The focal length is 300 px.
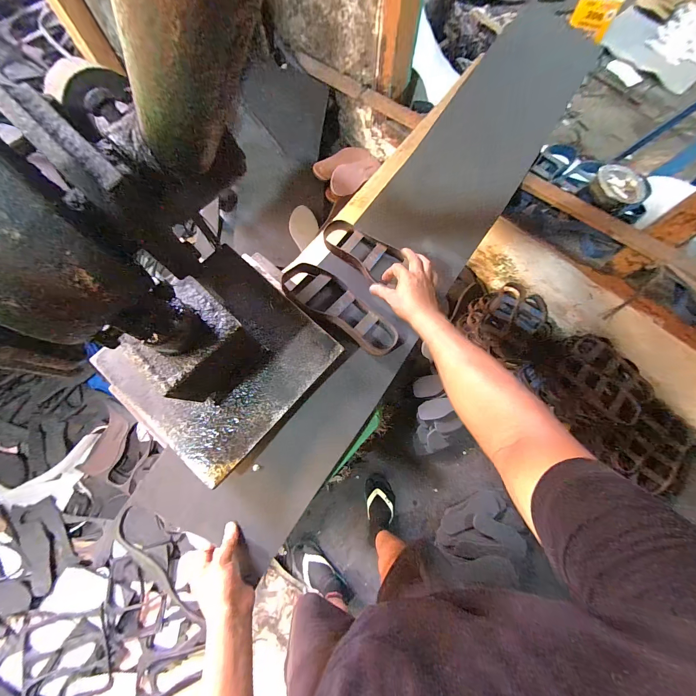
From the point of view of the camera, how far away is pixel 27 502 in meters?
1.057

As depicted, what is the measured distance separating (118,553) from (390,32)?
182.0 cm

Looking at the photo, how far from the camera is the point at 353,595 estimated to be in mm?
1102

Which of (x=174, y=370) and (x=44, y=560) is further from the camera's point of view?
(x=44, y=560)

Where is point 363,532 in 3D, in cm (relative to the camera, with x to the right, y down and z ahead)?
(6.0, 72.7, 117.1)

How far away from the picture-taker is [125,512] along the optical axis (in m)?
1.090

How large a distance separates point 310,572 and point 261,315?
3.419ft

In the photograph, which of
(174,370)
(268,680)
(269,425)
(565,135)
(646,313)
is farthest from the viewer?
(565,135)

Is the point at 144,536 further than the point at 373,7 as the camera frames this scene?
Yes

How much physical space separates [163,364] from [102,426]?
3.499ft

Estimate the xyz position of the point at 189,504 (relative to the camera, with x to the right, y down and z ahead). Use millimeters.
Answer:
(-613, 607, 1155)

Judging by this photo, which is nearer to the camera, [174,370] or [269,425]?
[174,370]

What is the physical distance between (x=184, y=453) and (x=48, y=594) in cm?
121.6

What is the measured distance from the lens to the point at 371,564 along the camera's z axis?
1.131 metres

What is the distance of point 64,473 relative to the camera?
108.0 centimetres

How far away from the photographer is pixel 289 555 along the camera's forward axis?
3.802 ft

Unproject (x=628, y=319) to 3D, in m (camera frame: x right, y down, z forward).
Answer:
(0.820, -0.082, 0.873)

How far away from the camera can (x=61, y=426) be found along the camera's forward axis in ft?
3.596

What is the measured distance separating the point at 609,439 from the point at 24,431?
2.039 m

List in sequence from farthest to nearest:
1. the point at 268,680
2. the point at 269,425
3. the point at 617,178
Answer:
the point at 268,680 → the point at 617,178 → the point at 269,425

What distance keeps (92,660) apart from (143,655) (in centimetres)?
16.4

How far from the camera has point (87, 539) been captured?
1.081m

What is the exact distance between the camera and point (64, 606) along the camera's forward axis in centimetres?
105.3
